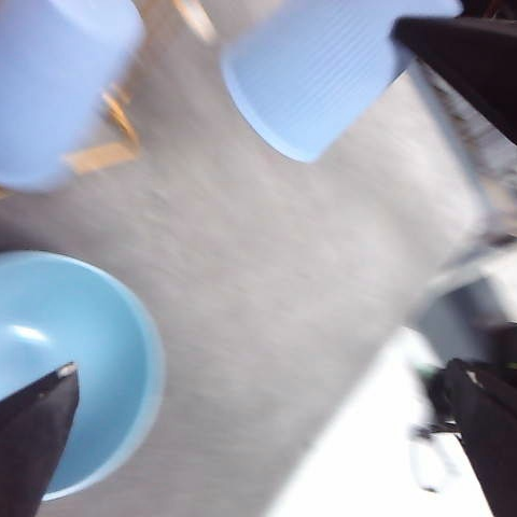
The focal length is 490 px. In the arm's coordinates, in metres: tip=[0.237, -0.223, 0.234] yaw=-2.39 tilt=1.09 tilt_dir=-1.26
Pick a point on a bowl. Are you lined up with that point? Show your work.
Bowl: pixel (16, 315)
Going straight down, the gripper lands at: (11, 485)
Gap right in the picture ≈ -0.027 m
Gap up in the picture ≈ 0.081 m
Picture right, in the arm's axes = (cos(yaw), sin(yaw)) = (cos(-2.39), sin(-2.39)) = (-0.731, -0.683)
Picture up, in the arm's axes = (-sin(yaw), cos(yaw)) = (0.683, -0.731)
Move = gap right * picture right + gap up * picture up = -0.027 * (-0.731, -0.683) + 0.081 * (0.683, -0.731) = (0.075, -0.041) m
Target = tip + move = (0.237, -0.223) + (0.075, -0.041) = (0.312, -0.264) m
Length of the move = sqrt(0.075^2 + (-0.041)^2) = 0.085 m
Lined up (within 0.02 m)? 0.085 >= 0.02, so no
